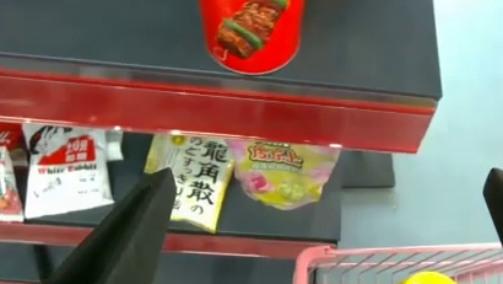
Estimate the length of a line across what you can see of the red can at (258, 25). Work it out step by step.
Actual size ≈ 5.6 cm
Edges: (204, 25), (301, 25)
Size in the image = 301 − 204 = 97 px
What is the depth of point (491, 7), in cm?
160.0
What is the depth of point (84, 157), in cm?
64.5
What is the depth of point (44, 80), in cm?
26.0
